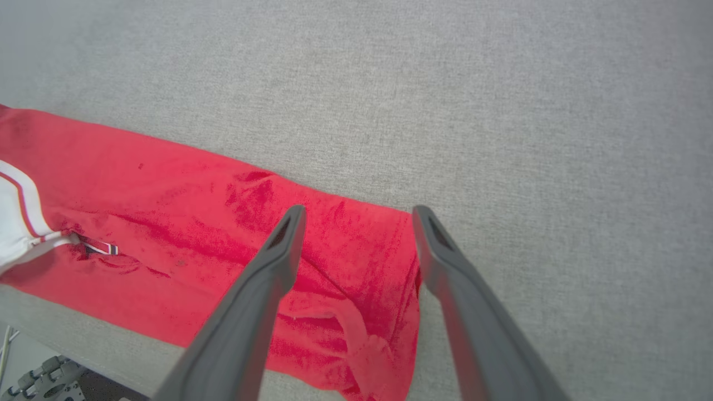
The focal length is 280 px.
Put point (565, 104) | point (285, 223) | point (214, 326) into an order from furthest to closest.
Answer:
point (565, 104) → point (285, 223) → point (214, 326)

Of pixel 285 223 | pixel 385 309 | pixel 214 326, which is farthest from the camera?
pixel 385 309

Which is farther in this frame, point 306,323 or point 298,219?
point 306,323

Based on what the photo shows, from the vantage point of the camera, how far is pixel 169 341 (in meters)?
0.185

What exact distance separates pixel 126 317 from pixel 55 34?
42.8 cm

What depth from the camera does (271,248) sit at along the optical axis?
84mm

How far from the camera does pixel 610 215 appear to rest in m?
0.165

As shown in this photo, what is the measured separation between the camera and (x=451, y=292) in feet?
0.236

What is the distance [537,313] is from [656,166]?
13.0 centimetres

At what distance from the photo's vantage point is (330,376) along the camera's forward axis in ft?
0.528

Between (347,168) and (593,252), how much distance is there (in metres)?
0.165

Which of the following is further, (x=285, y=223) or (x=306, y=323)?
(x=306, y=323)

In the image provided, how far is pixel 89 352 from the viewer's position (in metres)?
0.211

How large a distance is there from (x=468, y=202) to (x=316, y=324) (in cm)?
12.5

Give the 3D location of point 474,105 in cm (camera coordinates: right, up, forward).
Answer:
(8.9, 6.8, 20.1)

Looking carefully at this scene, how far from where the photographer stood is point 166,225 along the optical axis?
201 mm

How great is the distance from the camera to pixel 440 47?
0.737 feet

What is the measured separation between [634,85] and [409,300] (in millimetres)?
229

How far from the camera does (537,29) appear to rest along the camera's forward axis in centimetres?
21.9

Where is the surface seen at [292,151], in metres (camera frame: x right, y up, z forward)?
(-0.048, 0.035, 0.209)

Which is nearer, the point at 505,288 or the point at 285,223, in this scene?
the point at 285,223

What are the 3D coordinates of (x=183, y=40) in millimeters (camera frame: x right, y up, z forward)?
(-181, 165, 280)

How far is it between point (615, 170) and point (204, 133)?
0.307m
